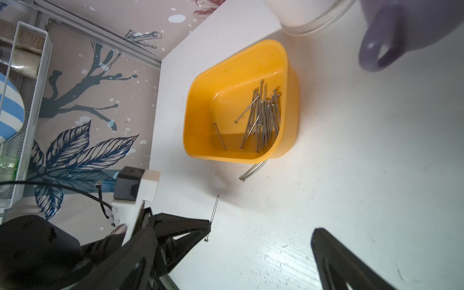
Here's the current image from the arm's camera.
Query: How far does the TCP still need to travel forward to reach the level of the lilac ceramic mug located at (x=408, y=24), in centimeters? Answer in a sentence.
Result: Along where the gripper points, the separation between its tips and the lilac ceramic mug located at (x=408, y=24) is 9.0 centimeters.
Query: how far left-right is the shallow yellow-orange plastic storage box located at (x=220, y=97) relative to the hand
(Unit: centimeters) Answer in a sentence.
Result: Taken left-right from the claw, the shallow yellow-orange plastic storage box located at (x=220, y=97) is located 3.2 centimeters to the left.
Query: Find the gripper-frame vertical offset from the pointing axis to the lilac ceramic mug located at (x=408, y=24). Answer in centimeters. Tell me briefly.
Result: Go 10.8 centimeters up.
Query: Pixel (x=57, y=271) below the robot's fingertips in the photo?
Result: Yes.
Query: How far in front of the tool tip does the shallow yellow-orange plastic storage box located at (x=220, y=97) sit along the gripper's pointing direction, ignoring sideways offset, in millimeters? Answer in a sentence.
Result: The forward distance from the fingertips along the gripper's axis to the shallow yellow-orange plastic storage box located at (x=220, y=97) is 325 millimeters.
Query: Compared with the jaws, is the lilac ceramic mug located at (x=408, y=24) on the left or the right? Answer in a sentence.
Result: With the gripper as reference, the lilac ceramic mug located at (x=408, y=24) sits to the right.
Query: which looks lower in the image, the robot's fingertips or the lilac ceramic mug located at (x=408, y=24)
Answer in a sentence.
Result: In the image, the robot's fingertips appear lower than the lilac ceramic mug located at (x=408, y=24).
